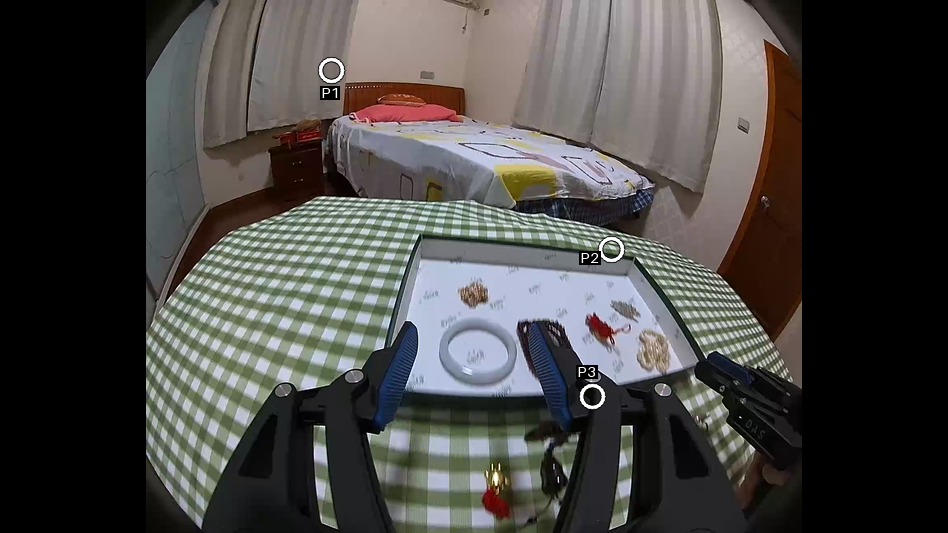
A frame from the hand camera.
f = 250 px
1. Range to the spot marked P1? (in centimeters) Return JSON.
{"estimate_cm": 138.7}
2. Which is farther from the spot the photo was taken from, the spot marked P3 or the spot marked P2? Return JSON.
{"estimate": "spot marked P2"}
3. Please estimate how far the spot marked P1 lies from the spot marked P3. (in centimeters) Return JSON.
{"estimate_cm": 248.1}
